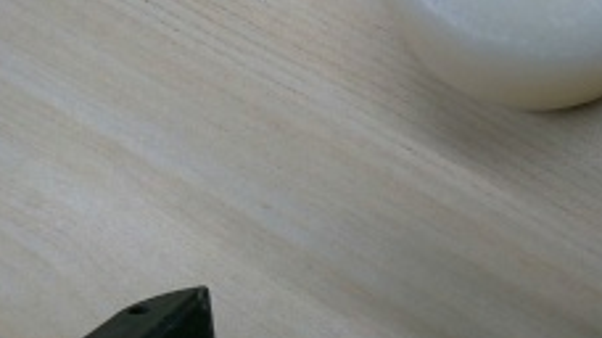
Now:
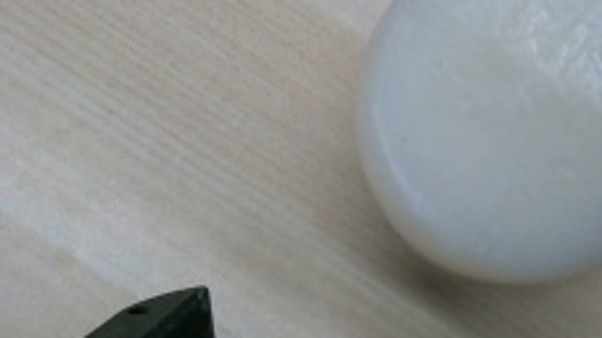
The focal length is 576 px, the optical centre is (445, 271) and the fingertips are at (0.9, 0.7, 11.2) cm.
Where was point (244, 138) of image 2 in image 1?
[271, 10]
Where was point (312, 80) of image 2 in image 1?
out of view
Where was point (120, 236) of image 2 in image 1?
[163, 123]
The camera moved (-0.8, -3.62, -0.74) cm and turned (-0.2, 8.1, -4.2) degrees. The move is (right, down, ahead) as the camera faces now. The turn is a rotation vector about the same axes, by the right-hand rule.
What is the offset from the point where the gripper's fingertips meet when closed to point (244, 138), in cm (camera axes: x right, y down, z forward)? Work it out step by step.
Match in image 1: (271, 10)
Lens distortion: small
Without the rotation = (271, 10) rotated by (0.2, -8.1, 4.2) degrees = (199, -22)
Disparity in y = -22 - 138 = -160 px
Pixels from centre = -22 - 271 = -293 px
Depth = (focal length * move down - pixels from centre * move ahead) / disparity = (576 * (-3.62) - (-293) * (-0.74)) / (-160) = (-2085.12 - 216.82) / (-160) = -2301.94 / (-160) = 14.4 cm
Right of the camera = (x - centre x) * depth / focal length = (244 - 445) * 14.4 / 576 = -5.0 cm
Down from the camera = (y - centre y) * depth / focal length = (138 - 271) * 14.4 / 576 = -3.3 cm
Offset = (right, down, depth) - fingertips = (-5.0, -3.3, 14.4) - (0.9, 0.7, 11.2) = (-5.9, -4.0, 3.2) cm
Would the fingertips close on that exact spot? no
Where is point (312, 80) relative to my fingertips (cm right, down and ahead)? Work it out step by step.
Match in image 1: out of view, so can't triangulate
Depth by eye ≈ 14.1 cm
Right of the camera = (x - centre x) * depth / focal length = (312 - 445) * 14.1 / 576 = -3.3 cm
Down from the camera = (y - centre y) * depth / focal length = (80 - 271) * 14.1 / 576 = -4.7 cm
Offset = (right, down, depth) - fingertips = (-3.3, -4.7, 14.1) - (0.9, 0.7, 11.2) = (-4.2, -5.4, 2.9) cm
Would the fingertips close on that exact spot? no
